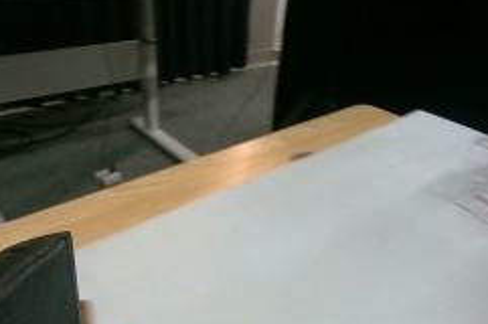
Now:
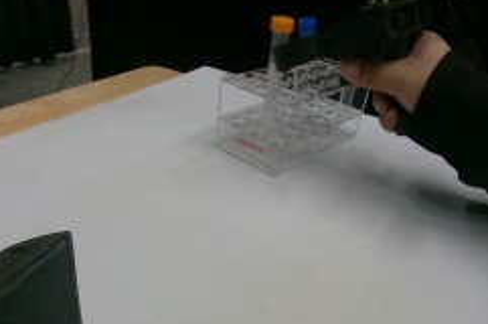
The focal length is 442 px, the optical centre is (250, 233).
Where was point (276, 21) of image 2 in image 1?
out of view
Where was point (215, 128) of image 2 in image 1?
[448, 181]
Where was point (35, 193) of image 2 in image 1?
[307, 230]
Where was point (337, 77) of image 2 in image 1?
out of view
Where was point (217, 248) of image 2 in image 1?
[476, 307]
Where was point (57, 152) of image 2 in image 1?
[314, 192]
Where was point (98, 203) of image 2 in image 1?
[360, 246]
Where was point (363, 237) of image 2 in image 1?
out of view
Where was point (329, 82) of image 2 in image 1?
out of view
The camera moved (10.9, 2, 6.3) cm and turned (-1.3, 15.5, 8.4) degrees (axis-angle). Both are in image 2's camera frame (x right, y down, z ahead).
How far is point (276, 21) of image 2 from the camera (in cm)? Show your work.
In image 1: out of view, so can't triangulate
Estimated depth: about 41.2 cm
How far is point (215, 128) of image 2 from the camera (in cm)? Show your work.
In image 1: (448, 181)
Lens distortion: small
Without the rotation = (448, 181) rotated by (1.3, -15.5, -8.4) degrees = (308, 157)
Disparity in x = 308 - 215 = 93 px
Pixels from centre = 308 - 250 = 58 px
Depth = (focal length * move right - pixels from centre * move ahead) / disparity = (442 * 10.9 - 58 * 6.3) / 93 = (4817.8 - 365.4) / 93 = 4452.4 / 93 = 47.9 cm
